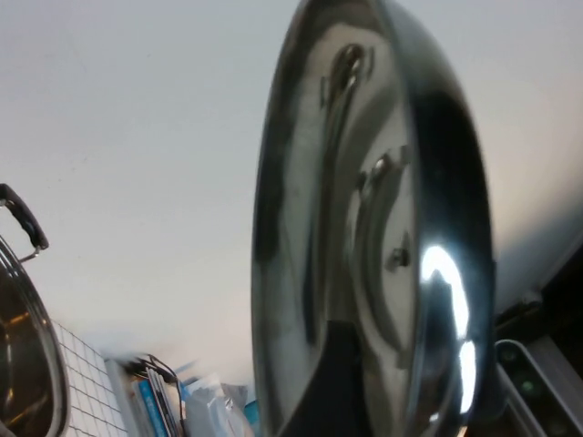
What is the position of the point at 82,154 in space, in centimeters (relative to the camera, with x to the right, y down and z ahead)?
(-25.5, -8.9, 68.6)

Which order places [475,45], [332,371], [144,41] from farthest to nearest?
[475,45] → [144,41] → [332,371]

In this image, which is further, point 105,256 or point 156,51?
point 105,256

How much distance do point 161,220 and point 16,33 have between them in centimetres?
39.5

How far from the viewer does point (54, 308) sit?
37.42 inches

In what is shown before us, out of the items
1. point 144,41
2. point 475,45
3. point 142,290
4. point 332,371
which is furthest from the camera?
point 142,290

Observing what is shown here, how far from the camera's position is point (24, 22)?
516 millimetres

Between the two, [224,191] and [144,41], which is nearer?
[144,41]

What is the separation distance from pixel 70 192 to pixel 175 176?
0.142 meters

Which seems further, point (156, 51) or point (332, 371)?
point (156, 51)

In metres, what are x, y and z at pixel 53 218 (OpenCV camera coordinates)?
(-0.324, -0.009, 0.766)

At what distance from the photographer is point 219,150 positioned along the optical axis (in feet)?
2.576

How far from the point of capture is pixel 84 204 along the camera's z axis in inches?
30.17

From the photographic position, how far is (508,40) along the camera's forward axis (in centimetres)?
78.7

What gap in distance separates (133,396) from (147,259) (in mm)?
310

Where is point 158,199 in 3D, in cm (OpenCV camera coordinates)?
(-19.5, -3.9, 82.4)

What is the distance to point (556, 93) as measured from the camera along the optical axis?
0.955 metres

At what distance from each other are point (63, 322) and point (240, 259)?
1.120 feet

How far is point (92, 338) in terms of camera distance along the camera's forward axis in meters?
1.093

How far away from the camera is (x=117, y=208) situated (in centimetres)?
80.3

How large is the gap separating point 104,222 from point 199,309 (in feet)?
1.401

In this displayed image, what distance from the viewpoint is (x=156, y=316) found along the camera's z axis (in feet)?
3.716

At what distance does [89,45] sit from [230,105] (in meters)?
0.202
